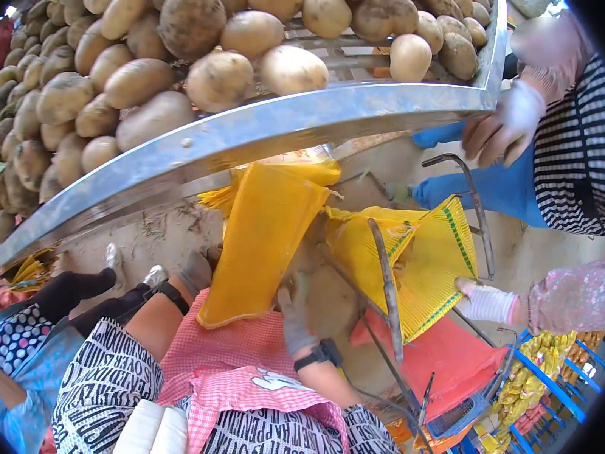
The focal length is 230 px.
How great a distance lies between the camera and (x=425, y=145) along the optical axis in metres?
0.88

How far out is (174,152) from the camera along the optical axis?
0.13 metres

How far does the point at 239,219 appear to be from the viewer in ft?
1.30

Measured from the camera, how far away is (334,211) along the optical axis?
94.0 cm

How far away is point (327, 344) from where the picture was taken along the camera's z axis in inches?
17.62

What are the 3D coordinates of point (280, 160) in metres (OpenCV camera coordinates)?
(-0.059, -0.178, 0.604)

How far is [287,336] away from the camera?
0.43 m

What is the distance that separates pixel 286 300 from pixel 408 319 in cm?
25.0

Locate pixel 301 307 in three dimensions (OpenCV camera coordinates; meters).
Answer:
(0.000, 0.171, 0.472)

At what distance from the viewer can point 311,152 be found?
28.09 inches

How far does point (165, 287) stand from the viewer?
1.197ft

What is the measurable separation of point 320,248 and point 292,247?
0.54 m

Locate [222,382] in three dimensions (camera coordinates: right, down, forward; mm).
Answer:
(-97, 197, 232)

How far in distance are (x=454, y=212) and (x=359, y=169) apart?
0.67 m

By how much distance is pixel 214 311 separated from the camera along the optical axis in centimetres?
43.8
